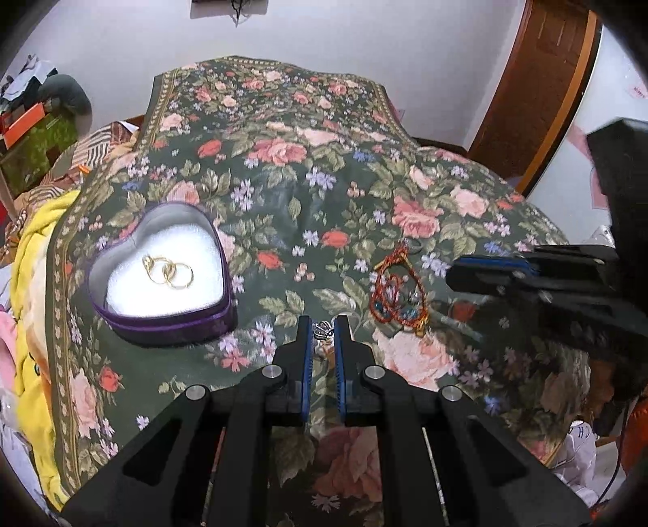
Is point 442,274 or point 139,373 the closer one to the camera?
point 139,373

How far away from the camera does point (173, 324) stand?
0.111m

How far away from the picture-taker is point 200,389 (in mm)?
63

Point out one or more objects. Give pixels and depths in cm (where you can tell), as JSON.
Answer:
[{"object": "wooden door", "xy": [538, 81]}, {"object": "purple heart-shaped box", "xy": [162, 272], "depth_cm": 13.0}, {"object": "yellow cloth", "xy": [32, 284]}, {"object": "small silver ring", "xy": [323, 329]}]

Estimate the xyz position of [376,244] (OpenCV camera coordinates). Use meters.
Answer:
(0.046, -0.015, 0.219)

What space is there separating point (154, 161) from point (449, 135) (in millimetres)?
2324

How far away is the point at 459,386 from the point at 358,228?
0.517ft

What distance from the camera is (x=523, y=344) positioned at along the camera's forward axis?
0.141 metres

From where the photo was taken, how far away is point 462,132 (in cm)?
182.3

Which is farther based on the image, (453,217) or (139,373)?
(453,217)

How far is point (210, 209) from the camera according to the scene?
0.201m

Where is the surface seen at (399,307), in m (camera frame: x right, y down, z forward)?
(0.055, 0.034, 0.178)

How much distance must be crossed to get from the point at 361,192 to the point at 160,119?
0.472 m

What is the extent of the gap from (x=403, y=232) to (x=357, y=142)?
14.3cm

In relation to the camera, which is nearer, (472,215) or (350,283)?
(350,283)

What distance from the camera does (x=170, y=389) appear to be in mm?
106

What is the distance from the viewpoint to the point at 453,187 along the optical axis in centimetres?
25.3

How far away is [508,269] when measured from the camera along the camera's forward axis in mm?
108
